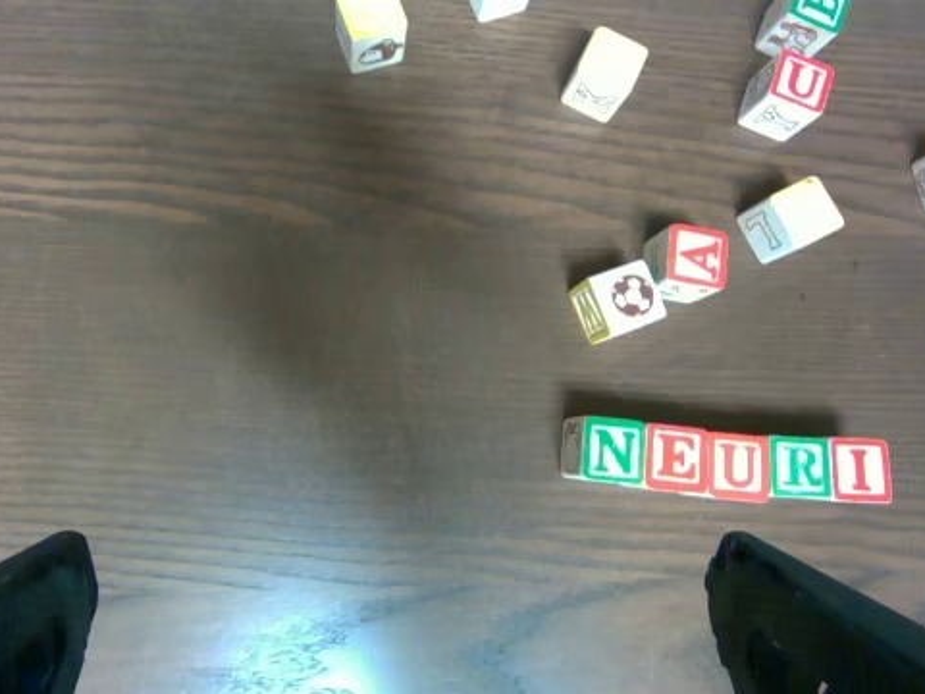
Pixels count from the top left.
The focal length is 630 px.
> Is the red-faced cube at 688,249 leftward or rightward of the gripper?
Right
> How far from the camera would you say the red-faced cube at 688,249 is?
30.6 centimetres
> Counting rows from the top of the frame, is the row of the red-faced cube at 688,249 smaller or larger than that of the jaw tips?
Smaller
